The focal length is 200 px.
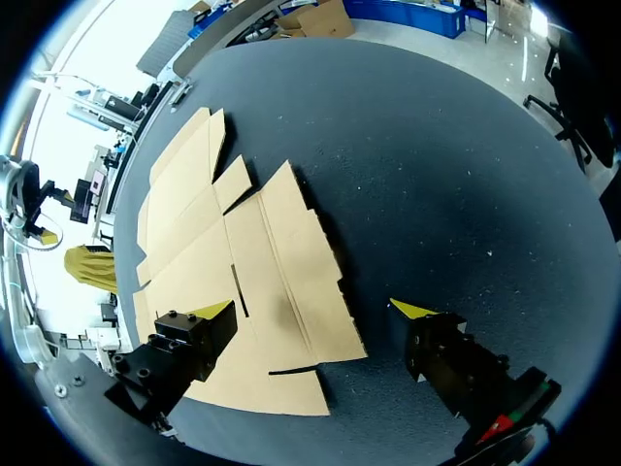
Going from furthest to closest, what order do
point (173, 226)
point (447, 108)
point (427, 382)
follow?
point (173, 226) → point (447, 108) → point (427, 382)

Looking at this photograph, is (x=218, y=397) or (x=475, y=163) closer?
(x=475, y=163)

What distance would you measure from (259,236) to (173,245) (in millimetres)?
146

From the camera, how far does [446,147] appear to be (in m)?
0.10

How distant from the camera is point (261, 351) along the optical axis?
0.14 m

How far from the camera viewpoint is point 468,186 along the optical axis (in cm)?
9.6

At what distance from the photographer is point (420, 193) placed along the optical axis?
109 millimetres

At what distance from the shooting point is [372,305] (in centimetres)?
11.0

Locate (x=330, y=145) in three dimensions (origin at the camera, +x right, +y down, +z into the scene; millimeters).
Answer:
(13, -65, 141)

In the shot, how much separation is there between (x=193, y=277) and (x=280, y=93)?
0.21m

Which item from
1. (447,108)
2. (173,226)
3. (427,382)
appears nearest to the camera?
(427,382)

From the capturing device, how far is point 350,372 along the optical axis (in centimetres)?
10.6

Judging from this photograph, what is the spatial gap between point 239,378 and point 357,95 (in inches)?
10.34

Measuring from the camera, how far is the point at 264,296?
0.463 feet

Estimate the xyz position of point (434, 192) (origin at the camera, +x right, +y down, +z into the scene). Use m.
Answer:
(0.072, -0.024, 0.105)

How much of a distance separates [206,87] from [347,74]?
31.4cm

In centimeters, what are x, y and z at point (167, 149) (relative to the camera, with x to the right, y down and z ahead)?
(-27.4, -15.7, 29.0)

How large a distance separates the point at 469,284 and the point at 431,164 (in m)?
0.08

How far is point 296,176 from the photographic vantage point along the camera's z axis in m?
0.15

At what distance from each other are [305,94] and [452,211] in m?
0.16

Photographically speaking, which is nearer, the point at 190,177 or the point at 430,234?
the point at 430,234

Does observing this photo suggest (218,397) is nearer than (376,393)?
No

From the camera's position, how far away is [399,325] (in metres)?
0.08
